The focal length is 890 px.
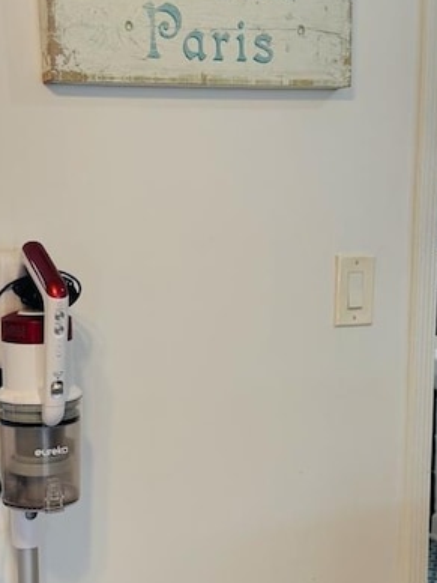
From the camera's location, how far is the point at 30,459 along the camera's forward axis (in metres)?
1.22

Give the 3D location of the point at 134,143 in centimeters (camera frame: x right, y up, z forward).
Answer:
(-13, 23, 140)

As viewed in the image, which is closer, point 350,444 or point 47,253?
point 47,253

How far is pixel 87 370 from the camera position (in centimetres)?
140

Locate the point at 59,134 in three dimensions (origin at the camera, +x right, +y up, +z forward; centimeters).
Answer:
(-24, 23, 134)

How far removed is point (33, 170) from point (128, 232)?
178mm

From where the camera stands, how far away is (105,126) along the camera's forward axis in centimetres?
138

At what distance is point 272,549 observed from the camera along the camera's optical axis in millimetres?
1581

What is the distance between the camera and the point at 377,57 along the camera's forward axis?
5.25 ft

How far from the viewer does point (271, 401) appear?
5.11 ft

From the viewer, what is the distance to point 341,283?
1600 millimetres

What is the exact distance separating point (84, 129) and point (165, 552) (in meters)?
0.71

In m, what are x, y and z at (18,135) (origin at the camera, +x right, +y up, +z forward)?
(-0.29, 0.23, 1.31)

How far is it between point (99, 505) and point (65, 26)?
0.74 metres

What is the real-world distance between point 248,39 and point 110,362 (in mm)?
555

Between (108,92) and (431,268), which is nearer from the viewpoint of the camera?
(108,92)

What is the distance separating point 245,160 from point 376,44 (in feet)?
1.06

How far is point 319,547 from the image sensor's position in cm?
162

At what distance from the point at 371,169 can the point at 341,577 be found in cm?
76

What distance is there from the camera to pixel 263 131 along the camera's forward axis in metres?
1.51
